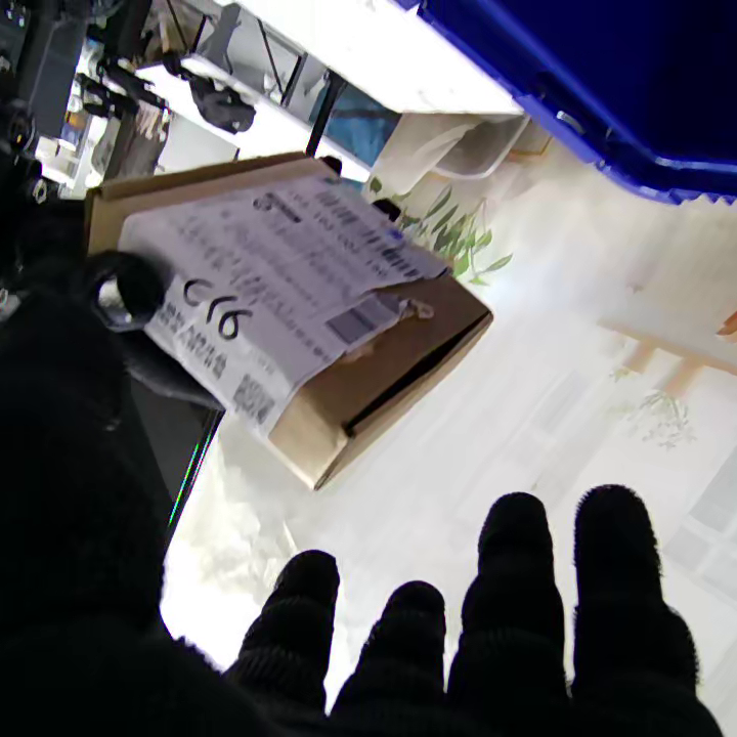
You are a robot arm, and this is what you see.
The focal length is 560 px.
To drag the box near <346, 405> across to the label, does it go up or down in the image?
up

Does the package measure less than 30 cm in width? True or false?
true

